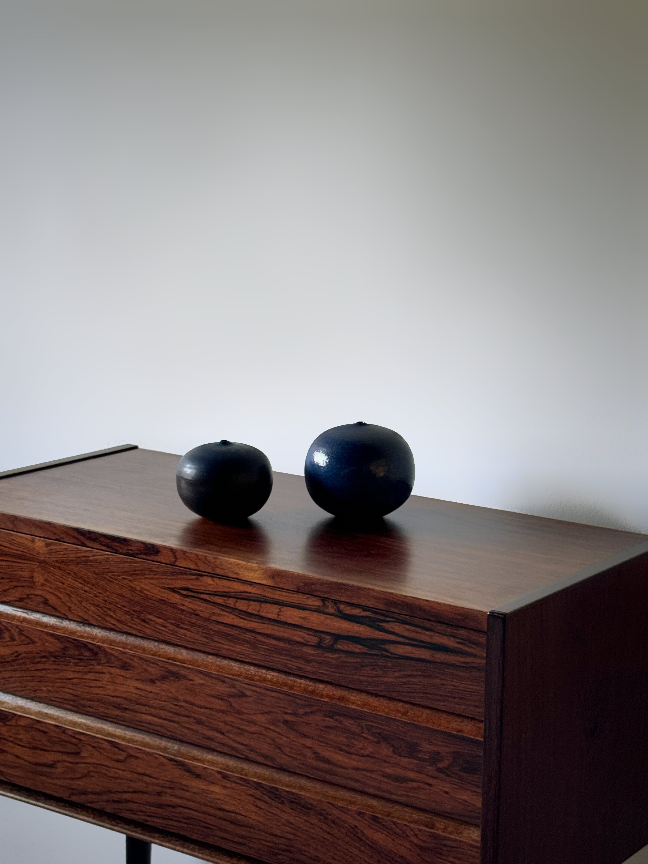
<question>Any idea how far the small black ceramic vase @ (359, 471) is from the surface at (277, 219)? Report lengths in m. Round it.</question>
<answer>0.5 meters</answer>
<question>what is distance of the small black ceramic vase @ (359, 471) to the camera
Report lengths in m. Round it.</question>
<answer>1.5 meters</answer>
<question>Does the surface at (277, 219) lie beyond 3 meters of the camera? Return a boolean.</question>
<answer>false</answer>
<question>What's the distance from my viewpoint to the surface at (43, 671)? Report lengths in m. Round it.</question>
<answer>1.6 meters</answer>
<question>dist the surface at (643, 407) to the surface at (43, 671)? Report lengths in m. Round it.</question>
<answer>0.8 meters</answer>
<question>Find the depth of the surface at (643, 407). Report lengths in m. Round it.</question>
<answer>1.6 meters</answer>
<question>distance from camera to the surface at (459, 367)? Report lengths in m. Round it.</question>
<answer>1.7 meters</answer>
